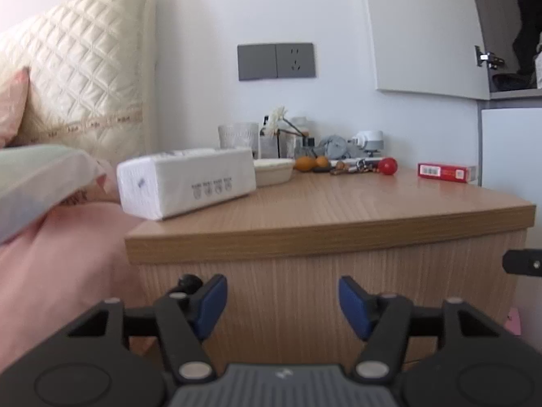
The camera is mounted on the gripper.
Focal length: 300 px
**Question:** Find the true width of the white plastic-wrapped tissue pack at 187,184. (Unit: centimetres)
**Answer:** 5.8 centimetres

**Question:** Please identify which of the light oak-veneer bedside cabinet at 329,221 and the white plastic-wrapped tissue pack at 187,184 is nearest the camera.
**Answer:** the light oak-veneer bedside cabinet

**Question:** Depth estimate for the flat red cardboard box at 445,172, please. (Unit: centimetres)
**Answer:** 38.8 centimetres

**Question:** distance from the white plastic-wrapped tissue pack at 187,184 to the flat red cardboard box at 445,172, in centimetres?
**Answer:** 34.3 centimetres

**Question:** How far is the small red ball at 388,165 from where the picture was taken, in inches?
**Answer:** 17.9 inches

